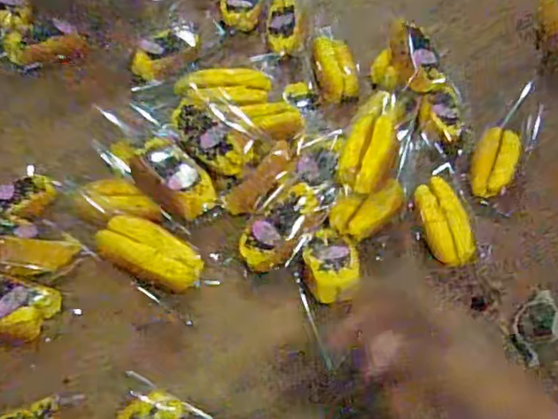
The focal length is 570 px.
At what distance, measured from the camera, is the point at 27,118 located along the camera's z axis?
0.943 metres

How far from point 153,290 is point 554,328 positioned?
19.34 inches

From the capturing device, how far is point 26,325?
2.159ft

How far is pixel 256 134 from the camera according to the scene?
753mm

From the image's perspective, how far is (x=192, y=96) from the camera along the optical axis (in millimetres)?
816

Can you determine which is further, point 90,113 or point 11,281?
point 90,113

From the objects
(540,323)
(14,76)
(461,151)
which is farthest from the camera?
(14,76)

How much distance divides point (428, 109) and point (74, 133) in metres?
0.567

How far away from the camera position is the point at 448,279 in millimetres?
710

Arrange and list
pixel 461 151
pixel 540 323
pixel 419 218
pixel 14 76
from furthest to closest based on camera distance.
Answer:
1. pixel 14 76
2. pixel 461 151
3. pixel 419 218
4. pixel 540 323

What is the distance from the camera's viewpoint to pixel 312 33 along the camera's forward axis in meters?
1.002

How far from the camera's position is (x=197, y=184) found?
743 millimetres

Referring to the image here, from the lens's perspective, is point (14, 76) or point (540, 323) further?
point (14, 76)

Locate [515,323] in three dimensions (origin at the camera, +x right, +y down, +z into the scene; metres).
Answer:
(0.284, 0.137, 0.654)

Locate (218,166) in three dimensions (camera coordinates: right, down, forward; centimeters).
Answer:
(-7.6, -5.4, 74.1)

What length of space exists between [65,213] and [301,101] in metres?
0.367

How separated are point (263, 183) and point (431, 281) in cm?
25.4

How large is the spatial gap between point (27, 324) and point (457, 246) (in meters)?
0.518

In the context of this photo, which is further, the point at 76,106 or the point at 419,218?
the point at 76,106

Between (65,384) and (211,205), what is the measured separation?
0.881 ft

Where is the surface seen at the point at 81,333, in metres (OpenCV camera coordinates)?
(-0.227, 0.144, 0.675)

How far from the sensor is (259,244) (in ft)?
2.308

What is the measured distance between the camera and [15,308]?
661 millimetres
